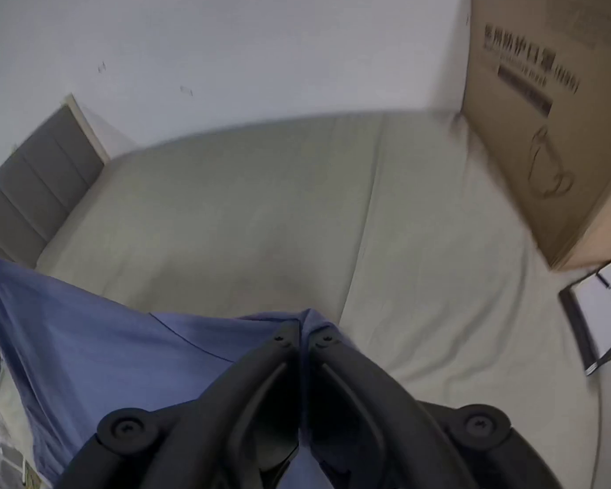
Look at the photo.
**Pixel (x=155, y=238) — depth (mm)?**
511

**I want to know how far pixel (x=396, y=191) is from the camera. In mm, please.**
479

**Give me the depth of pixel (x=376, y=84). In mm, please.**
637

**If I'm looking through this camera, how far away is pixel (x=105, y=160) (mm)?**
887

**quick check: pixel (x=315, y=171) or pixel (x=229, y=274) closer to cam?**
pixel (x=229, y=274)

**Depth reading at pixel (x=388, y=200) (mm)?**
468

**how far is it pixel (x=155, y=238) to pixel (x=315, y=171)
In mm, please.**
402

